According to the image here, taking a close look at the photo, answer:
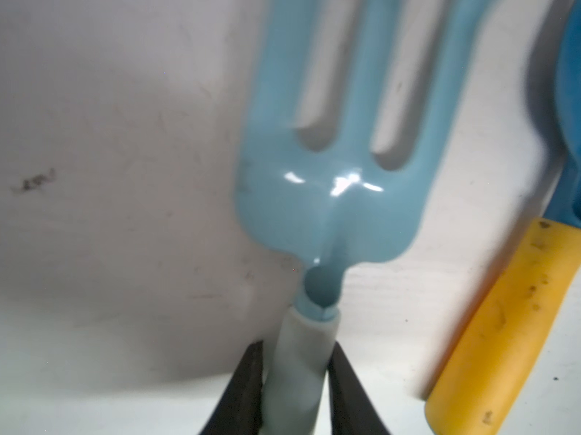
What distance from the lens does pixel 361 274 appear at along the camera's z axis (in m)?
0.091

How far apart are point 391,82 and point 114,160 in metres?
0.079

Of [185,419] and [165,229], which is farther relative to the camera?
[185,419]

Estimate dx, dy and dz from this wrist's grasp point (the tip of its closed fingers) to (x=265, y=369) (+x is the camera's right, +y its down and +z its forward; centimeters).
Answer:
(-1.1, 0.7, 0.0)

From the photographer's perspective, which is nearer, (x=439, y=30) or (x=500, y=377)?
(x=439, y=30)

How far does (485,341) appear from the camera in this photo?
0.102 metres

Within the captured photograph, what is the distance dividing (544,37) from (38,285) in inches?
6.58

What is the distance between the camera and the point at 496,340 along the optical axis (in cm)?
9.9

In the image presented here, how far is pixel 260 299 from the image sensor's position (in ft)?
0.289

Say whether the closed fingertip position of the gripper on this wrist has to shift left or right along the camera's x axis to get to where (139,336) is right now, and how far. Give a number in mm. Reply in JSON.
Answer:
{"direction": "left", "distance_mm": 52}

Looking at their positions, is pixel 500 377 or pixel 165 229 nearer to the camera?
pixel 165 229

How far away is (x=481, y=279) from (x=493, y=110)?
6.6cm

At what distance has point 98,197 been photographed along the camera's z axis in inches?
2.63

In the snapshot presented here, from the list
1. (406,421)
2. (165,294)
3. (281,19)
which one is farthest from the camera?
(406,421)

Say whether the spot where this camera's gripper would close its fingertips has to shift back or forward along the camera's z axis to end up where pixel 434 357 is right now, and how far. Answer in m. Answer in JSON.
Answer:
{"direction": "forward", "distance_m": 0.020}

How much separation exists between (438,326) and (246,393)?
3.47 inches

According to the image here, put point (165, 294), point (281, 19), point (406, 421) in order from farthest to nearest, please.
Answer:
1. point (406, 421)
2. point (165, 294)
3. point (281, 19)

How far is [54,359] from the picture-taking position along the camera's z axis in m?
0.080

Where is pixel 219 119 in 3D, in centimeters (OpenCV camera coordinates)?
(-1.9, -2.5, 6.6)

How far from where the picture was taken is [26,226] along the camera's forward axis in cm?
6.6

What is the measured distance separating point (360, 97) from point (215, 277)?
69 millimetres

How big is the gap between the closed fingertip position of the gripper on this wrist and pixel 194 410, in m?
0.046

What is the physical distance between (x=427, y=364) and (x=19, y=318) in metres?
0.157

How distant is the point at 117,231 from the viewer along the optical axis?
0.071 metres

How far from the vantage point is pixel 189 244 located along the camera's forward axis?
76 millimetres

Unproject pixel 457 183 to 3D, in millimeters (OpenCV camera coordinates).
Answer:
(59, -11, 85)

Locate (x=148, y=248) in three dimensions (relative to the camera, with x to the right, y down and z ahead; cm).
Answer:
(-4.3, 0.9, 7.4)
